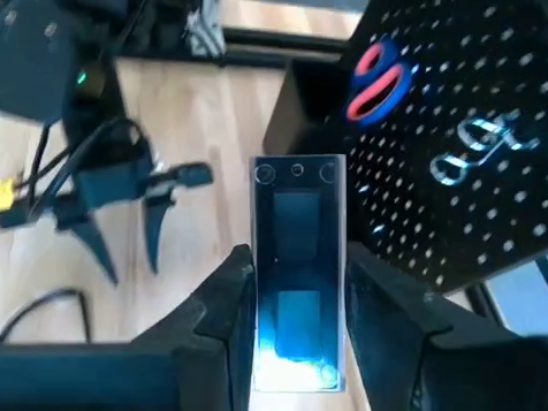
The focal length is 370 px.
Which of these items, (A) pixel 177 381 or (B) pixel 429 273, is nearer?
(A) pixel 177 381

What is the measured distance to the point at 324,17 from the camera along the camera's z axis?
0.730m

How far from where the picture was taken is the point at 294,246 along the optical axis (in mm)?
96

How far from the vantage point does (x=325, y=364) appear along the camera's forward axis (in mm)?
97

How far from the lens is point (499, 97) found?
0.266 metres

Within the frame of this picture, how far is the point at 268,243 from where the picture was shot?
0.096m

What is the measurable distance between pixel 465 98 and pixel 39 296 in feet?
1.397

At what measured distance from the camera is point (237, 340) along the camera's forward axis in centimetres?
6.8

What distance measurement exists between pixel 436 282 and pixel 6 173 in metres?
0.469

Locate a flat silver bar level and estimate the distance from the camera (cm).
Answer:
[298, 268], 9.6 cm

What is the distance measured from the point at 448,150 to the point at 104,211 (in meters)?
0.362

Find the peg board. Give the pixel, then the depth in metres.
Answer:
(491,147), 0.274 metres

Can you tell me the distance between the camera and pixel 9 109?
0.222 meters

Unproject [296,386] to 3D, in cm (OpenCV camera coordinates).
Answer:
(0.6, 4.7, 9.7)

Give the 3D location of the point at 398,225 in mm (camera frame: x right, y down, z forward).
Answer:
(123, 19, 372)

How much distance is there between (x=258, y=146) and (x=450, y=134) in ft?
0.921

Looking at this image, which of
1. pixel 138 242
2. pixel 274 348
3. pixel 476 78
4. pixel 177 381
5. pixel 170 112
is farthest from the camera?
pixel 170 112

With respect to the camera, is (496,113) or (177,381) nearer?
(177,381)

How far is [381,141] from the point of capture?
1.278 ft
